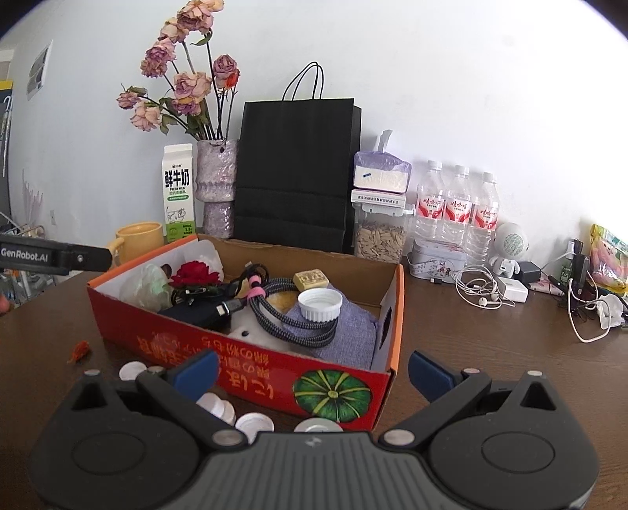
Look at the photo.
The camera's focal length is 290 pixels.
(1) Could you estimate how much farther the surface at x=173, y=224 is from the camera than the surface at x=466, y=125? Reply in plain English.
Solution: 11.4 centimeters.
(2) Which one is closer to the lens, the surface at x=514, y=295 or the surface at x=193, y=211, in this image? Reply in plain English.
Solution: Pretty sure it's the surface at x=514, y=295.
(3) the depth at the surface at x=558, y=197? Reply in plain English.
Solution: Close to 47.7 centimeters.
